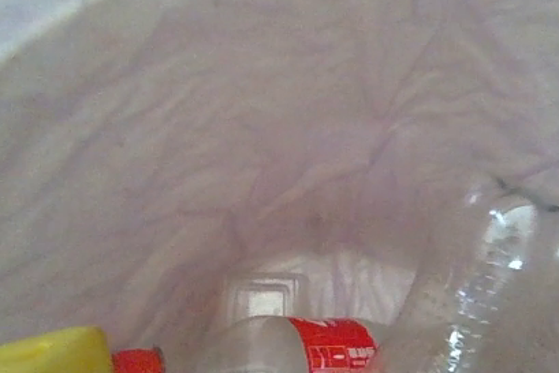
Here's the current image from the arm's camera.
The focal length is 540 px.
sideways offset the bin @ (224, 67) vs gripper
left by 1.5 inches
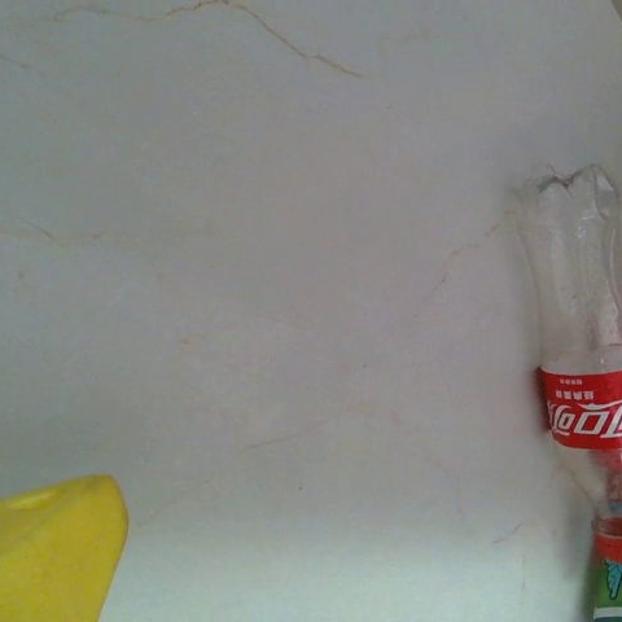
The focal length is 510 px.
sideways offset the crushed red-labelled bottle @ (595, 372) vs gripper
right by 4.9 inches
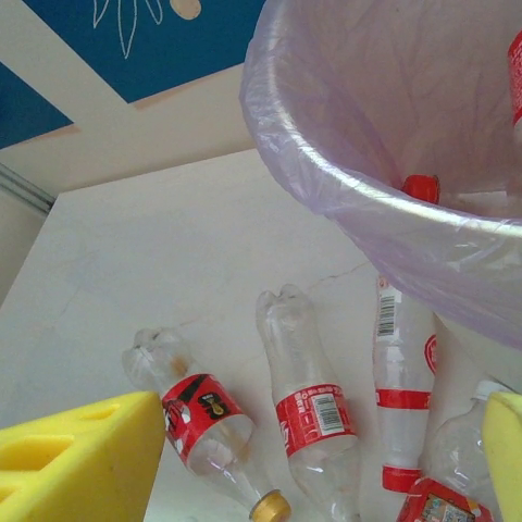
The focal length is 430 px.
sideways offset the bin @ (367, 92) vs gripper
right by 1.1 inches
